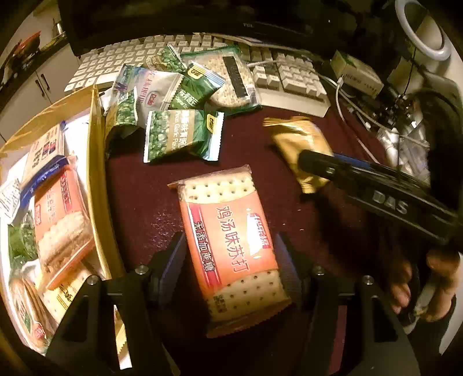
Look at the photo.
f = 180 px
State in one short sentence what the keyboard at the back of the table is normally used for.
It is used for typing text and commands into a computer.
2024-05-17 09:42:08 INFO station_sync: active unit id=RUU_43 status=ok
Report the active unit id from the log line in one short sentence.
The active unit id is RUU_43.
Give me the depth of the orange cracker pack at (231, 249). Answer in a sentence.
It's roughly 0.107 meters from the lens.
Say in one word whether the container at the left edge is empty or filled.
Filled
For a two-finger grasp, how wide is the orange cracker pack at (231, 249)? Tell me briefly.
Around 0.053 meters across.
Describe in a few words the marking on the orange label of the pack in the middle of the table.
Large white Asian-style characters
